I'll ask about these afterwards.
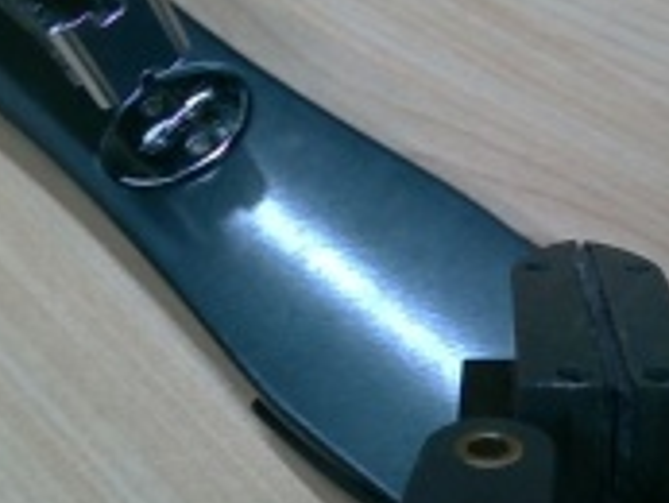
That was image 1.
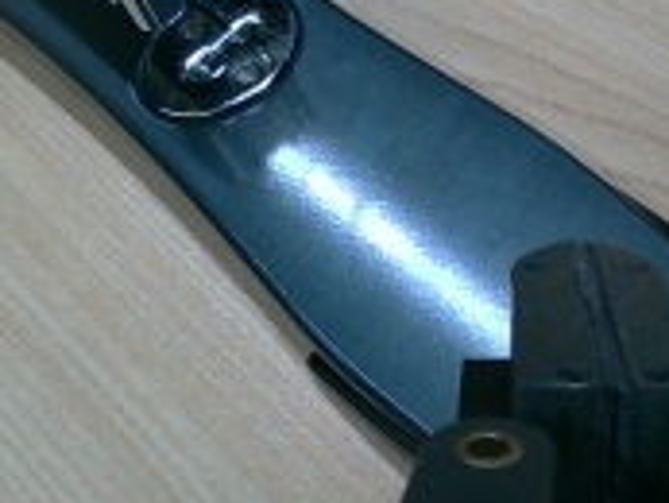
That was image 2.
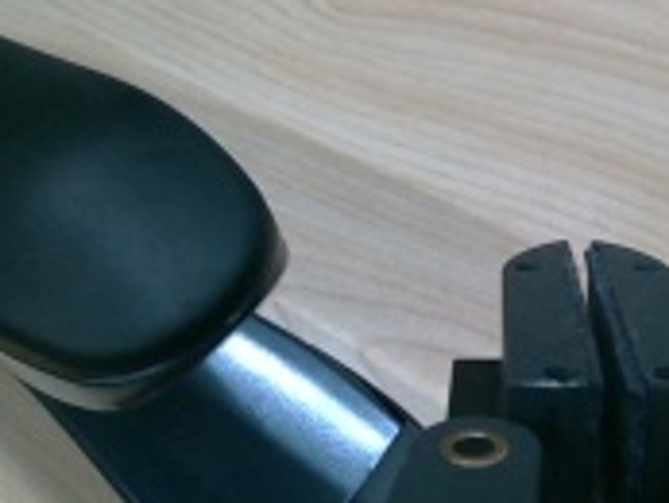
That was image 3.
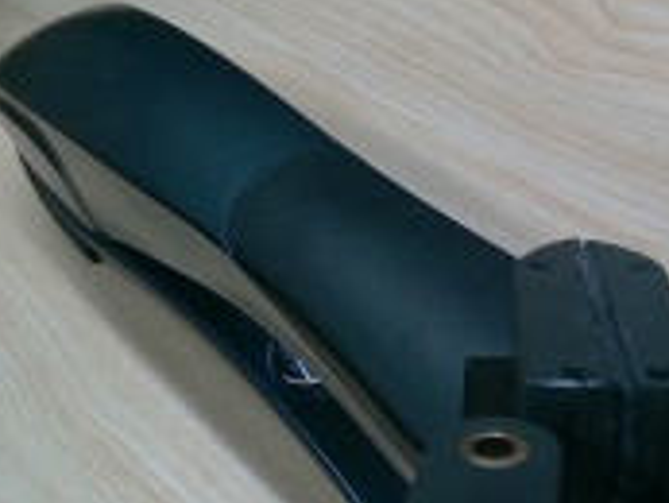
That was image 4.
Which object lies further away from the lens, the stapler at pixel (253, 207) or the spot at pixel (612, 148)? the spot at pixel (612, 148)
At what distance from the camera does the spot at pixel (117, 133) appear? 0.200 meters
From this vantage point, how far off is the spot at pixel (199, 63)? 0.208 meters
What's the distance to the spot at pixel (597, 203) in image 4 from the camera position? 0.223 meters
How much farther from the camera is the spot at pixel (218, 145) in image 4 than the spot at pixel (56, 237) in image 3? 0.091 meters
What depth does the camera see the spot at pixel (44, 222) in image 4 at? 0.278 meters
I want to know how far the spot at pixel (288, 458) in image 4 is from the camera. 0.201 meters
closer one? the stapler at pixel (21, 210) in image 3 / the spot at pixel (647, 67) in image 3 the stapler at pixel (21, 210) in image 3
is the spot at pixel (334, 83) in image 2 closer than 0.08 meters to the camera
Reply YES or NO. NO
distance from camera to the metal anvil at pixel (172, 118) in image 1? 0.165 meters
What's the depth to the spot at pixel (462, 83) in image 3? 0.242 meters
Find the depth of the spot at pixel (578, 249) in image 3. 0.197 meters
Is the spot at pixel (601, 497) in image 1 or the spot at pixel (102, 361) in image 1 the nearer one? the spot at pixel (601, 497) in image 1
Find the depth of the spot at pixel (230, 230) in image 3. 0.093 meters
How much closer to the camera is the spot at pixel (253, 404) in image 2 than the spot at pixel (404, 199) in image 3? 0.088 meters
